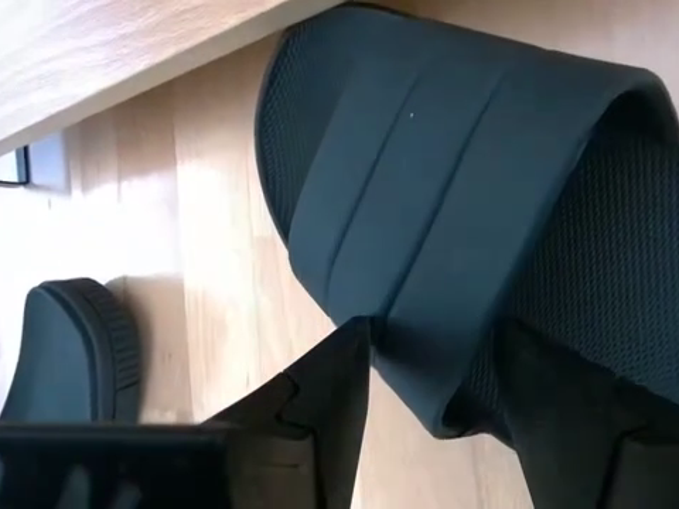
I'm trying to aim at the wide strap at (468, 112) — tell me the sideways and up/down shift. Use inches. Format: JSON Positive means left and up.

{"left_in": -0.4, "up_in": 2.0}

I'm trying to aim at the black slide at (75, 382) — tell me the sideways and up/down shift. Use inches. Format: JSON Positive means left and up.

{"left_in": 6.6, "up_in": -3.3}

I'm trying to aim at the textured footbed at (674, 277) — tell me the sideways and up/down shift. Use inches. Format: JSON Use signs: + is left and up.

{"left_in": -2.5, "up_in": 0.5}

